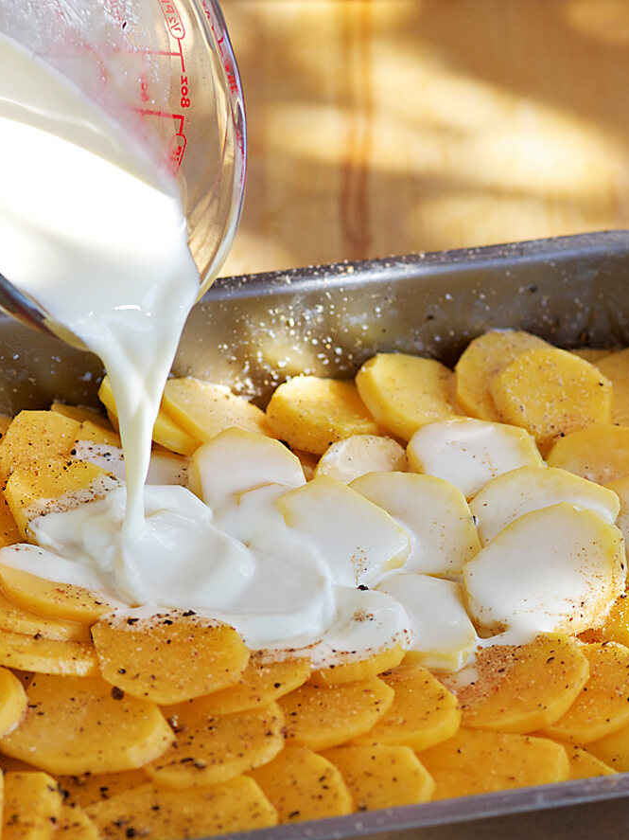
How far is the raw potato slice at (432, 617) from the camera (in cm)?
137.1
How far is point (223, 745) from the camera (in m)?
1.307
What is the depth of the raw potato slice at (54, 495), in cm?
140.0
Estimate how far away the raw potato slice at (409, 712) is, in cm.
132.5
